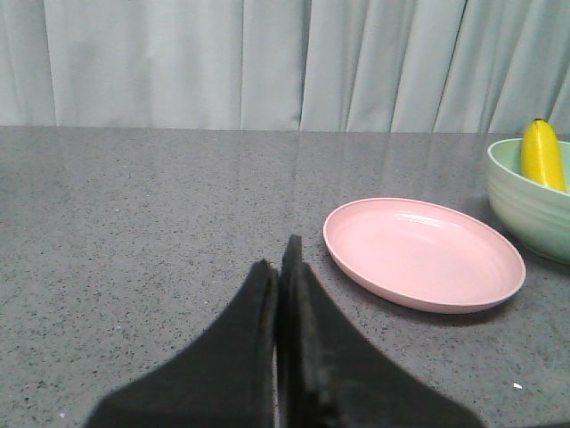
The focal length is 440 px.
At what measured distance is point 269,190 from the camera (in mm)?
597

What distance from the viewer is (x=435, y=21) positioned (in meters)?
0.812

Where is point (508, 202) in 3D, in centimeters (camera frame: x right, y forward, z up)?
(23.8, 47.1, -0.9)

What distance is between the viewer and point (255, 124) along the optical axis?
0.835m

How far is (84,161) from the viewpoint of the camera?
640 mm

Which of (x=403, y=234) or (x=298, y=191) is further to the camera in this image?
(x=298, y=191)

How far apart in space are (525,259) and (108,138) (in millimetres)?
635

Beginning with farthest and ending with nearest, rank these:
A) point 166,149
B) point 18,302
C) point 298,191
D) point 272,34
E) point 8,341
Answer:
point 272,34 → point 166,149 → point 298,191 → point 18,302 → point 8,341

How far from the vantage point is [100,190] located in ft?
1.842

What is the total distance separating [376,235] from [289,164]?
23.9 centimetres

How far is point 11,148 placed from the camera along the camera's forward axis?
0.666m

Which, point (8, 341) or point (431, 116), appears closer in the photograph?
point (8, 341)

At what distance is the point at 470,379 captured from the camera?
1.070ft

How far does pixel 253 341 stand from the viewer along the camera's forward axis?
7.8 centimetres

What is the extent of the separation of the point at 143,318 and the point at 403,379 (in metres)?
0.329

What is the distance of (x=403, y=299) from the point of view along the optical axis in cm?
37.0

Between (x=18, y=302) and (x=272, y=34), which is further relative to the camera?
(x=272, y=34)

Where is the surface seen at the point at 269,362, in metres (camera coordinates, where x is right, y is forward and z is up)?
(-0.003, 0.085, -0.033)

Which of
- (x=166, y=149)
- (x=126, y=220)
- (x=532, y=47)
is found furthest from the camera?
(x=532, y=47)

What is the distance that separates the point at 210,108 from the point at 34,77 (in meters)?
0.291

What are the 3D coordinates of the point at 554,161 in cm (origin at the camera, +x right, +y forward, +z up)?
(31.6, 51.7, 3.8)

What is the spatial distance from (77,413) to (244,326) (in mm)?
256

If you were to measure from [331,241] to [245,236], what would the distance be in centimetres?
9.6
